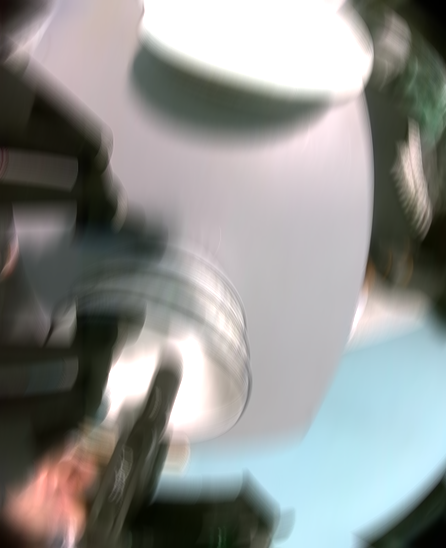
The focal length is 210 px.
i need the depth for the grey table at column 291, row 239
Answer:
The image puts the grey table at column 291, row 239 at a depth of 15.4 cm.
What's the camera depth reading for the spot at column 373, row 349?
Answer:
Measured from the camera, the spot at column 373, row 349 is 46.9 cm away.
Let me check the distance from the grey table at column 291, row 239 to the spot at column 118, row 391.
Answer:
The vector from the grey table at column 291, row 239 to the spot at column 118, row 391 has a length of 18.2 cm.
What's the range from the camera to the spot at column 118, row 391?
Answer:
The spot at column 118, row 391 has a depth from the camera of 13.5 cm.
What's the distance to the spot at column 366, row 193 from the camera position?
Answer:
The spot at column 366, row 193 has a depth from the camera of 13.7 cm.
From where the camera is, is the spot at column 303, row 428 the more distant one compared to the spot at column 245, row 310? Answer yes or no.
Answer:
Yes.
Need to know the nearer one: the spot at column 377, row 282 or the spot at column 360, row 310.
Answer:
In this photo, of the spot at column 377, row 282 and the spot at column 360, row 310, the one closer to the camera is the spot at column 377, row 282.
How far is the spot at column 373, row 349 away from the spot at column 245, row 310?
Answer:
The spot at column 373, row 349 and the spot at column 245, row 310 are 57.0 cm apart.
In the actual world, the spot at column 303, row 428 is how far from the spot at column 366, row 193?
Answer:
Taking depth into account, the spot at column 303, row 428 and the spot at column 366, row 193 are 36.4 cm apart.
